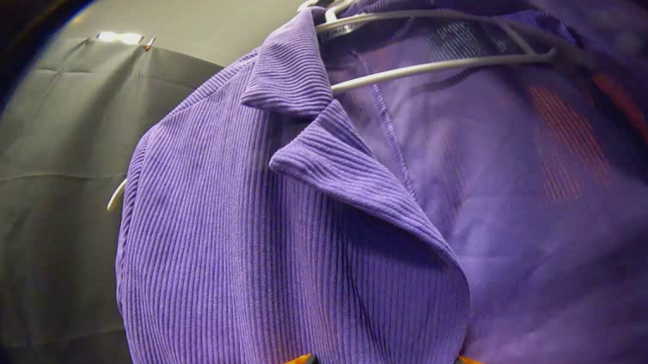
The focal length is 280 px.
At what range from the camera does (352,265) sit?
113 mm

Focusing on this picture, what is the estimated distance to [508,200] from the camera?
110 millimetres

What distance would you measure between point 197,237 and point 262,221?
5.0 centimetres

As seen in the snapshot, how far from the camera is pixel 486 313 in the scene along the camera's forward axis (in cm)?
9.9

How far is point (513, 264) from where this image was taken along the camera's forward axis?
3.87 inches

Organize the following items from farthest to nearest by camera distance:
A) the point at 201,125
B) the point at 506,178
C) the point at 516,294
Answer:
1. the point at 201,125
2. the point at 506,178
3. the point at 516,294

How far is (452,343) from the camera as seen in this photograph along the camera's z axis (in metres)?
0.092

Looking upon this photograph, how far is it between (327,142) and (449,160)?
0.064 meters

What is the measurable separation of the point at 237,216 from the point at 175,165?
0.080 metres

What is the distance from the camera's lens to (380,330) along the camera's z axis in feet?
0.336

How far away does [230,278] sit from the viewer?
0.441 ft

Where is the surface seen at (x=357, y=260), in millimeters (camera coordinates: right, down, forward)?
(14, 38, 113)

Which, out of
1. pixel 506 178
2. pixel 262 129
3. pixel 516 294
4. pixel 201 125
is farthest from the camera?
pixel 201 125

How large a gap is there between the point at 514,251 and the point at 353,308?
0.081 m

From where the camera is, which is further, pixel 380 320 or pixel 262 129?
pixel 262 129

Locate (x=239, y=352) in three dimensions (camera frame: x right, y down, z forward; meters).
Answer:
(-0.052, 0.098, 0.116)

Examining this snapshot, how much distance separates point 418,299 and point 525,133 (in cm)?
11.5

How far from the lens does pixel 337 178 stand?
4.32 inches

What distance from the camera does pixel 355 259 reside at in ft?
0.373

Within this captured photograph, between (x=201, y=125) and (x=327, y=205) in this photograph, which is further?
(x=201, y=125)

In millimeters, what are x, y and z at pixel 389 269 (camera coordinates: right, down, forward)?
(28, 42, 109)

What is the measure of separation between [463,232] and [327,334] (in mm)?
85

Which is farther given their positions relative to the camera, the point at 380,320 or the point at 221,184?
the point at 221,184
